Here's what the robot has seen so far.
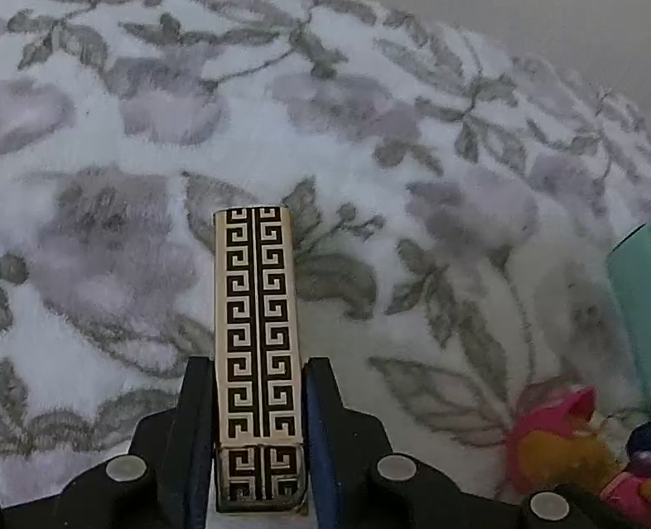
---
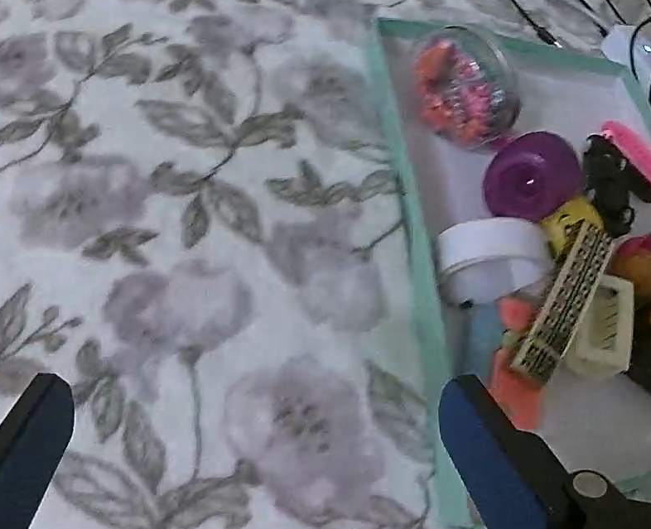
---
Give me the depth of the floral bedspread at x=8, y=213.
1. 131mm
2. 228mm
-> 2. 228mm
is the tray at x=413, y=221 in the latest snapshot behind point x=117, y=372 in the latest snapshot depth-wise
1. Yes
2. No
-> 1. Yes
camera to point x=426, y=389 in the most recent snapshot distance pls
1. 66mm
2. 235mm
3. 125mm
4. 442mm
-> 2. 235mm
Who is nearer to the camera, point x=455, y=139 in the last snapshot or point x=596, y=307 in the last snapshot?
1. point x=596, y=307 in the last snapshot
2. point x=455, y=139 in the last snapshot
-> 1. point x=596, y=307 in the last snapshot
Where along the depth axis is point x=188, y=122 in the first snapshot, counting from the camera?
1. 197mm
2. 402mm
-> 1. 197mm
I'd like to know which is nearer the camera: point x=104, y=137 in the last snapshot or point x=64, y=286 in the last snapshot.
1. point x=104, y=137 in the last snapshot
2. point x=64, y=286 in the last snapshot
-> 2. point x=64, y=286 in the last snapshot
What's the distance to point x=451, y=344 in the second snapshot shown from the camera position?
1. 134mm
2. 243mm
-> 2. 243mm
